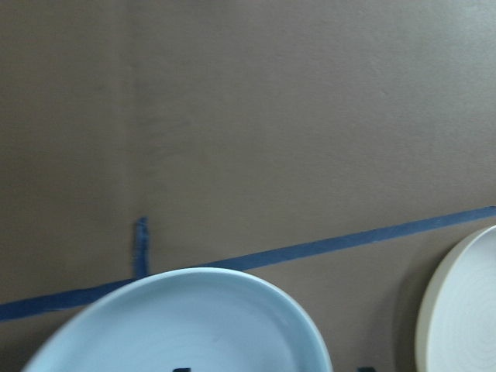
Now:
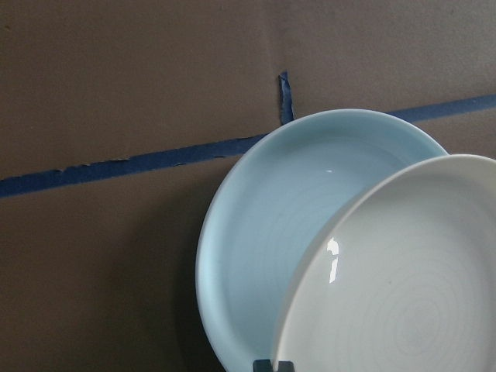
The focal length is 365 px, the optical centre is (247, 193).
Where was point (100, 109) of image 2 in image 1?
out of view
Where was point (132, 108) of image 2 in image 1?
out of view
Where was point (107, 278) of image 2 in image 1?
out of view
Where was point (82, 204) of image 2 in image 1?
out of view
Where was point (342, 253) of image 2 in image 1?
out of view
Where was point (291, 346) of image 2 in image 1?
out of view
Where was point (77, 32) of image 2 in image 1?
out of view
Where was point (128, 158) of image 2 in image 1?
out of view
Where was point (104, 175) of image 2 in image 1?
out of view
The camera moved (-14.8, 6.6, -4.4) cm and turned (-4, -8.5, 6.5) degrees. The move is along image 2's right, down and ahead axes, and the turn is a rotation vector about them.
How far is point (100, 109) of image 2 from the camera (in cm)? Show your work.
Same point in image 1: out of view, so can't triangulate
Depth ≈ 20.1 cm
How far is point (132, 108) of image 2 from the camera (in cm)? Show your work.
Same point in image 1: out of view, so can't triangulate
Depth ≈ 20.5 cm
